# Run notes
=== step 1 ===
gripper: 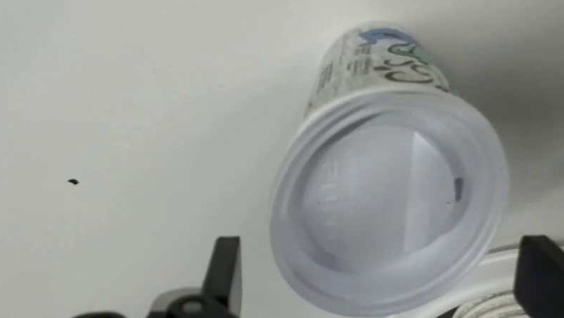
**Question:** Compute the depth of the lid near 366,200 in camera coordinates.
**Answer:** About 200 mm

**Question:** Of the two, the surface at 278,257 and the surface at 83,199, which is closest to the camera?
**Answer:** The surface at 278,257

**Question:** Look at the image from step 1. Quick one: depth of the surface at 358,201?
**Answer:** About 200 mm

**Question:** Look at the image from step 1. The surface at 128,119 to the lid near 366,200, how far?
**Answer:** About 194 mm

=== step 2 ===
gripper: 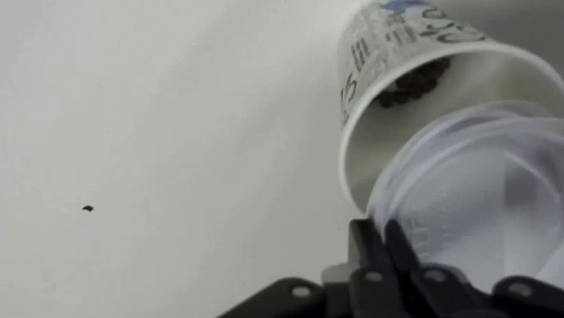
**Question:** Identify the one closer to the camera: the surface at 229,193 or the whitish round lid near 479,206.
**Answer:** The whitish round lid near 479,206

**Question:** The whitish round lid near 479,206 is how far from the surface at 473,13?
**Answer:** About 149 mm

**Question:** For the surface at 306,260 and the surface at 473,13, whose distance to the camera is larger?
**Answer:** The surface at 306,260

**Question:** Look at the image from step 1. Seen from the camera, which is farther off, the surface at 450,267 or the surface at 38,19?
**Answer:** The surface at 38,19

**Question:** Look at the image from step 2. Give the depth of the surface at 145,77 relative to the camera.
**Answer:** About 298 mm

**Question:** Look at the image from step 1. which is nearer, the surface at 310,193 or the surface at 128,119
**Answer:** The surface at 310,193

